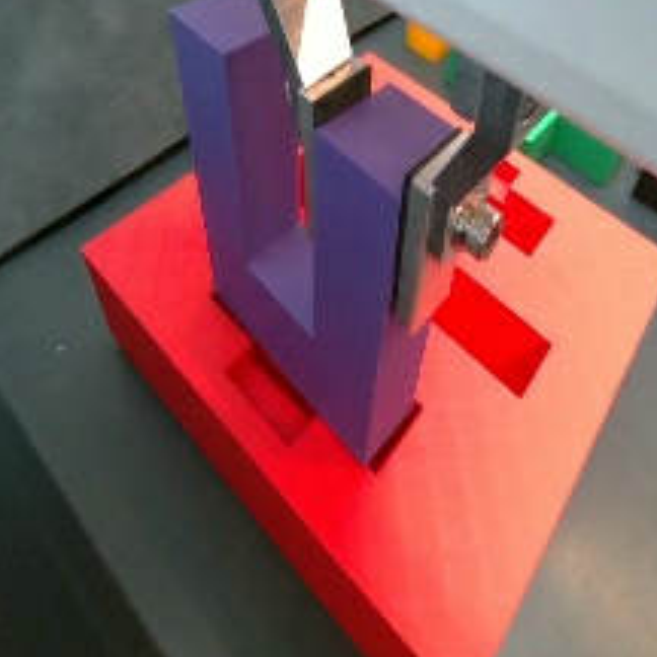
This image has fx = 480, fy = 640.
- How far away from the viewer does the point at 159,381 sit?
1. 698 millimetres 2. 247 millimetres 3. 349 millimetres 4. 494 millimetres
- 2
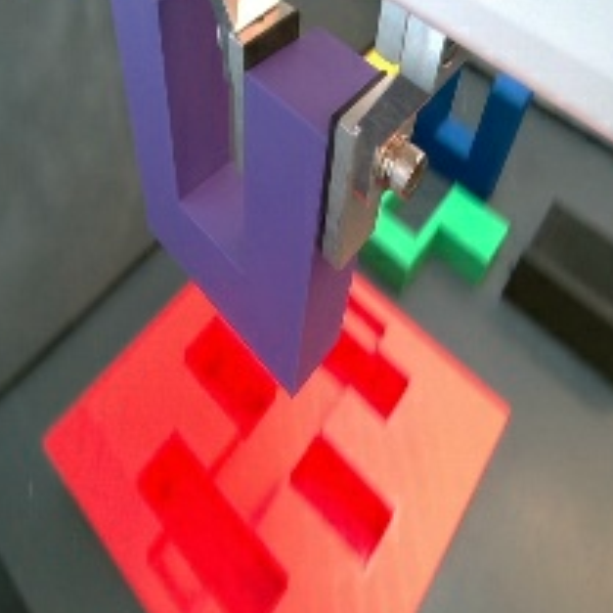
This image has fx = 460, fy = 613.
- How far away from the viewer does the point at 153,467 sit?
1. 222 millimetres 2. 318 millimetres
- 2
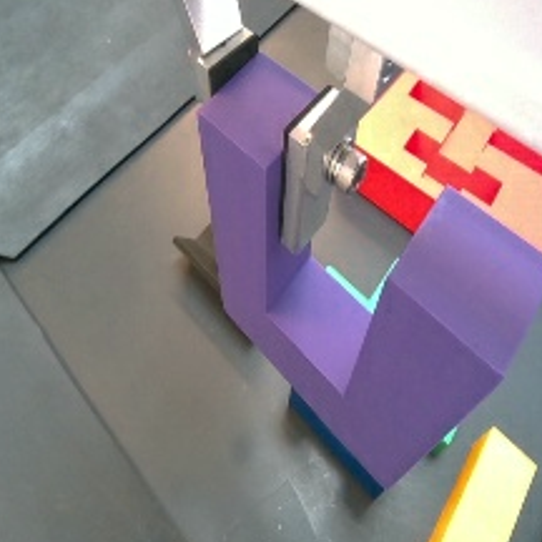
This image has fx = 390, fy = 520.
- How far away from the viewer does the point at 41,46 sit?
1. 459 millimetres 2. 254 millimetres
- 1
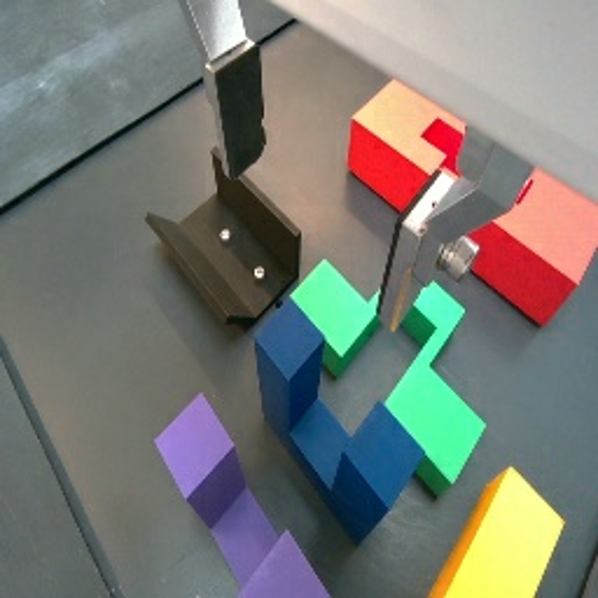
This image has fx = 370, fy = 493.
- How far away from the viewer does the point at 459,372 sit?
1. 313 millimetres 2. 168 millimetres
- 1
